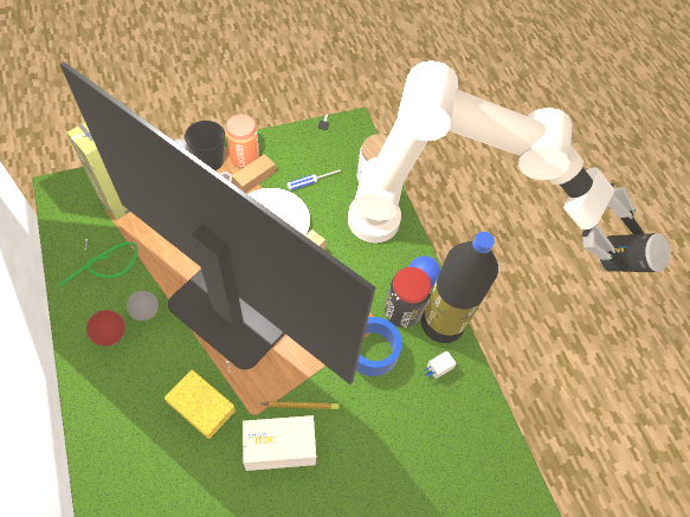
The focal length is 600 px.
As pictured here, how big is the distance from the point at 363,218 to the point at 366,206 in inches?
2.90

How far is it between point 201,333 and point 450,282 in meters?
0.479

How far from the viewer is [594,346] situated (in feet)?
6.431

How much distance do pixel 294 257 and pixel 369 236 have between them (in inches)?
18.52

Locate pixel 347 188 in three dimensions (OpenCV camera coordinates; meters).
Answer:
(0.005, -0.156, 1.341)

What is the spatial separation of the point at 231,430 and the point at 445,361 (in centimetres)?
40.9

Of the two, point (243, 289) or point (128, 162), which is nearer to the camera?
point (128, 162)

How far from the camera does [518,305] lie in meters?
2.017

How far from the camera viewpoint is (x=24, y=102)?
2.323 meters

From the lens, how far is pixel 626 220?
3.860 ft

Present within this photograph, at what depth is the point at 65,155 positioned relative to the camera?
2.208 m

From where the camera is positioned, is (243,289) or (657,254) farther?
(657,254)

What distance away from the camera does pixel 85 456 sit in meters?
1.018

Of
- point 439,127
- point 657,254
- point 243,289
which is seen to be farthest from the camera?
point 657,254

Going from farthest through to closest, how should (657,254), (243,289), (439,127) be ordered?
(657,254)
(243,289)
(439,127)

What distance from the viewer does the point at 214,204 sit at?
848mm

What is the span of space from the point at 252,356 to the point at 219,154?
0.456 meters

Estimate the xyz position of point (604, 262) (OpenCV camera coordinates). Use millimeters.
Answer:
(521, 7, 1206)

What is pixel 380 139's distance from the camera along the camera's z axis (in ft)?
4.218

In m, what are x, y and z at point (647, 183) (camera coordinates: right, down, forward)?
(1.170, -0.288, 2.323)

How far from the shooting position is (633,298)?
2.060 metres

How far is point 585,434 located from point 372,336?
1008mm

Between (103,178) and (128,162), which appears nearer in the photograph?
(128,162)
